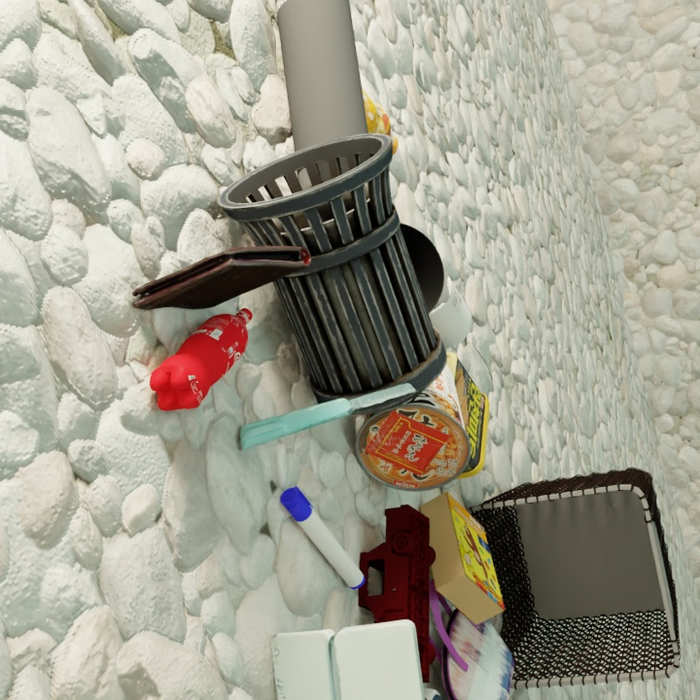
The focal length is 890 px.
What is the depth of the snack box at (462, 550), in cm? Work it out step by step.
Edge pixels: (443, 493), (478, 623)
Physical size ≈ 15.9 cm
Apparent size = √((478 - 443)² + (623 - 493)²) = 135 px
Distance from the camera = focal length · physical size / apparent size = 890 · 15.9 / 135 = 104.8 cm
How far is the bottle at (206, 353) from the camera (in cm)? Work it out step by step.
Edge pixels: (157, 406), (252, 313)
Physical size ≈ 10.8 cm
Apparent size = √((252 - 157)² + (406 - 313)²) = 133 px
Distance from the camera = focal length · physical size / apparent size = 890 · 10.8 / 133 = 72.3 cm
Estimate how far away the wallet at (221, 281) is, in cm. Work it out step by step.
Edge pixels: (141, 309), (292, 246)
Physical size ≈ 13.1 cm
Apparent size = √((292 - 141)² + (309 - 246)²) = 164 px
Distance from the camera = focal length · physical size / apparent size = 890 · 13.1 / 164 = 71.1 cm
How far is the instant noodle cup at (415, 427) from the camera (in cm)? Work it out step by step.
Edge pixels: (358, 461), (458, 395)
Physical size ≈ 13.3 cm
Apparent size = √((458 - 358)² + (461 - 395)²) = 120 px
Distance from the camera = focal length · physical size / apparent size = 890 · 13.3 / 120 = 98.6 cm
